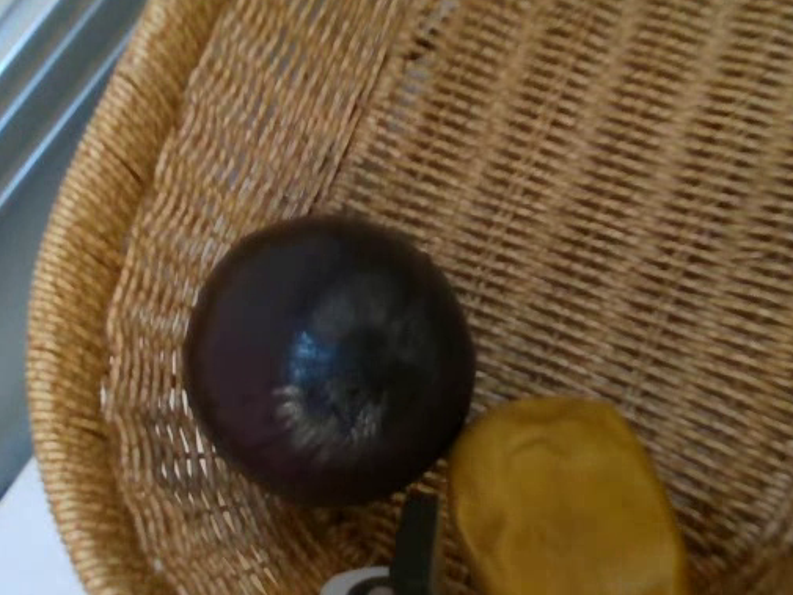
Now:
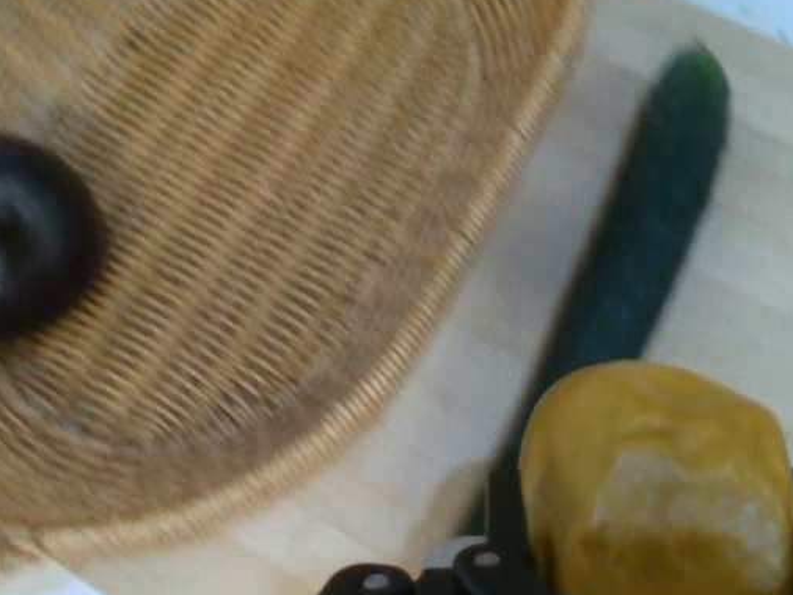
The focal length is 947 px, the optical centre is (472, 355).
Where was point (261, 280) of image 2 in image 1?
[666, 371]
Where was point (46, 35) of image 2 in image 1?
[313, 61]
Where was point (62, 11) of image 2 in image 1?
[327, 26]
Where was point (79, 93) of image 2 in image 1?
[368, 135]
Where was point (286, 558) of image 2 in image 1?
out of view
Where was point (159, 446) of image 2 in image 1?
out of view
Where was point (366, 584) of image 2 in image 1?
on the gripper
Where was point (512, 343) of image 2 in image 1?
out of view
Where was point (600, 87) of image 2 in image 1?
out of view
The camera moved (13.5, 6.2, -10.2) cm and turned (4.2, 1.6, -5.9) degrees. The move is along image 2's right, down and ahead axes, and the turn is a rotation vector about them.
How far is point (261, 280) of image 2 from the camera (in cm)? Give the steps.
In image 1: (666, 371)
Lens distortion: small
With the camera's turn undone = (666, 371) rotated by (-4.2, -1.6, 5.9) degrees = (633, 459)
Shift in x = 633 − 261 = 372 px
Pixels from centre = 633 − 472 = 161 px
Depth = (focal length × move right − pixels from centre × move ahead) / shift = (947 × 13.5 − 161 × (-10.2)) / 372 = (12784.5 − (-1642.2)) / 372 = 14426.7 / 372 = 38.8 cm
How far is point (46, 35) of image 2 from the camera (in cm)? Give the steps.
In image 1: (313, 61)
Lens distortion: small
With the camera's turn undone = (313, 61) rotated by (-4.2, -1.6, 5.9) degrees = (316, 119)
Shift in x = 316 − 46 = 270 px
Pixels from centre = 316 − 472 = -156 px
Depth = (focal length × move right − pixels from centre × move ahead) / shift = (947 × 13.5 − (-156) × (-10.2)) / 270 = (12784.5 − 1591.2) / 270 = 11193.3 / 270 = 41.5 cm
